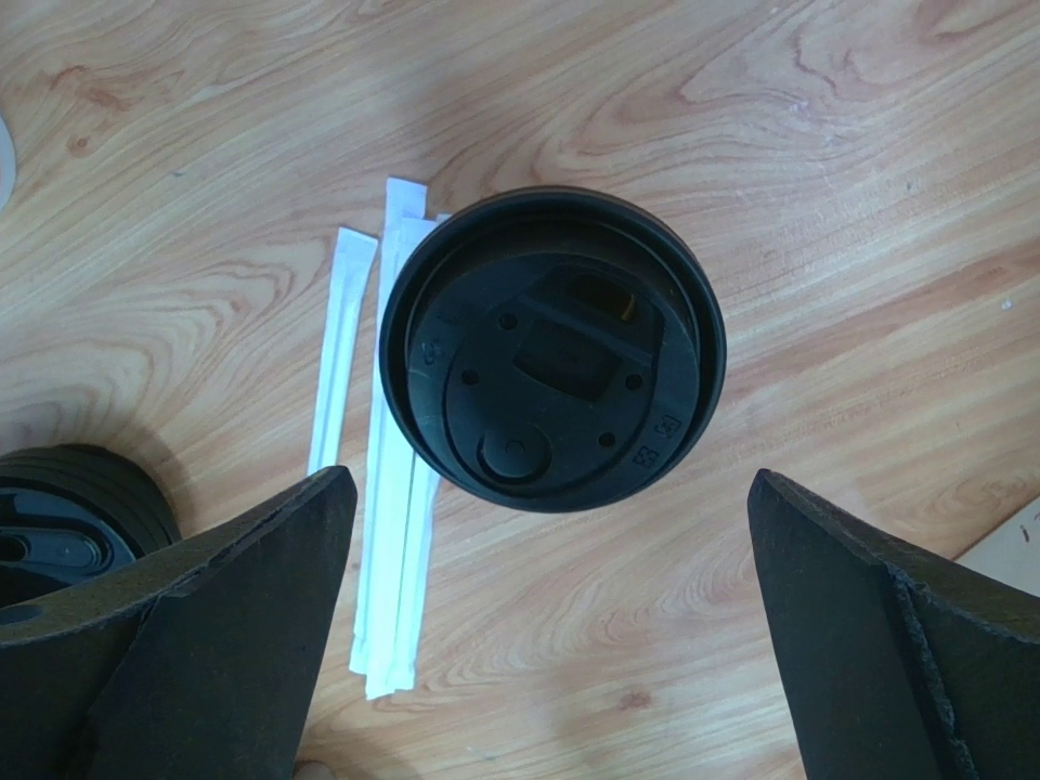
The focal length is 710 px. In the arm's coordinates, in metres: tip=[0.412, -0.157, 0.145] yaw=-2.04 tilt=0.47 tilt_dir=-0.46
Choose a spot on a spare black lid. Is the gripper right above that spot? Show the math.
Spare black lid: pixel (30, 521)
Where the gripper would land: (553, 424)
Error right in the image ≈ -0.213 m
Error up in the image ≈ -0.086 m
Image right, in the arm's axes = (cos(yaw), sin(yaw)) = (cos(-2.04), sin(-2.04)) = (-0.452, -0.892)
Image up, in the arm's axes = (-sin(yaw), cos(yaw)) = (0.892, -0.452)
Move = error right × image right + error up × image up = -0.213 × (-0.452, -0.892) + (-0.086) × (0.892, -0.452) = (0.020, 0.229) m
New position = tip + move = (0.412, -0.157) + (0.020, 0.229) = (0.432, 0.072) m
Distance to move = √(0.020² + 0.229²) = 0.230 m
Lined up (within 0.02 m)? 0.230 ≥ 0.02, so no
